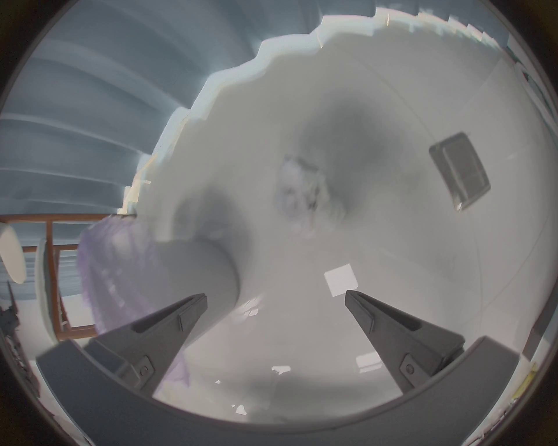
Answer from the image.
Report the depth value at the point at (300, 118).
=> Approximately 0.23 m
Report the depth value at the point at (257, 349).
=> Approximately 0.28 m
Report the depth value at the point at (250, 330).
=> Approximately 0.29 m
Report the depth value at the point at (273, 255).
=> Approximately 0.26 m
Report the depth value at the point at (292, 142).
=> Approximately 0.24 m
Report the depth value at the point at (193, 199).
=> Approximately 0.34 m
